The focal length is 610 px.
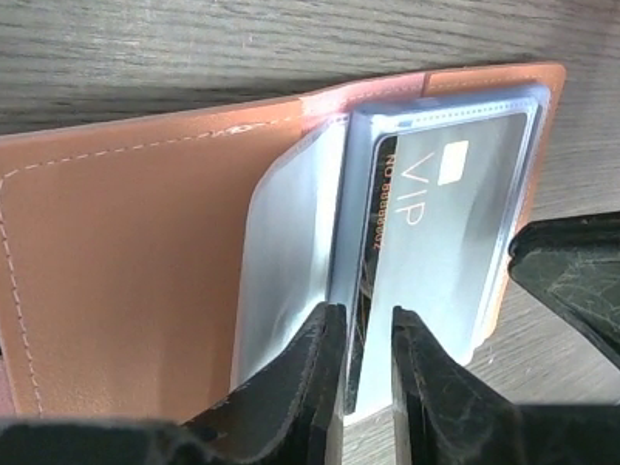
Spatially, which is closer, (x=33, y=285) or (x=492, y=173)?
(x=33, y=285)

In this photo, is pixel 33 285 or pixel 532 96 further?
pixel 532 96

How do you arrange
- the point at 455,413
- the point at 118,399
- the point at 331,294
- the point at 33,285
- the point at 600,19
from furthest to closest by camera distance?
the point at 600,19
the point at 331,294
the point at 118,399
the point at 33,285
the point at 455,413

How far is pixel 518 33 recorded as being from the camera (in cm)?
16.6

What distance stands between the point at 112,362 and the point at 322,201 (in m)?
0.055

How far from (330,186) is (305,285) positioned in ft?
0.082

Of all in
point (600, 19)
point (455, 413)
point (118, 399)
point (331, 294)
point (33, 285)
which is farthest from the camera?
point (600, 19)

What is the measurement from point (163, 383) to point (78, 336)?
27 millimetres

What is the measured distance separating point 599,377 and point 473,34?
0.320 meters

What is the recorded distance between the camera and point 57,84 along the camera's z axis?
9.9 cm

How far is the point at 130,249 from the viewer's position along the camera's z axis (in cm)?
11.6

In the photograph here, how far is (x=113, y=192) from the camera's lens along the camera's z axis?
0.357 feet

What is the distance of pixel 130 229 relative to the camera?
11.4cm

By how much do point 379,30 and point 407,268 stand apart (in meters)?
0.061

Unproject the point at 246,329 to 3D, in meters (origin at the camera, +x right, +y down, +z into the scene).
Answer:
(-0.014, 0.022, 0.139)

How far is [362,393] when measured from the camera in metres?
0.170

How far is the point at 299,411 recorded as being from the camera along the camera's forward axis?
8.1cm

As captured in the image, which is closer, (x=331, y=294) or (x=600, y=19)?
(x=331, y=294)

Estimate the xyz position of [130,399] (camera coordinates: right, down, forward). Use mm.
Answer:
(-38, 36, 133)

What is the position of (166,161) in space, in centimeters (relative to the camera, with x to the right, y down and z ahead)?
(-2.5, -1.3, 11.3)

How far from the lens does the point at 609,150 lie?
239 mm

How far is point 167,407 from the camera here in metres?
0.142

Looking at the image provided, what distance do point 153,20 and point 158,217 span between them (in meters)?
0.035
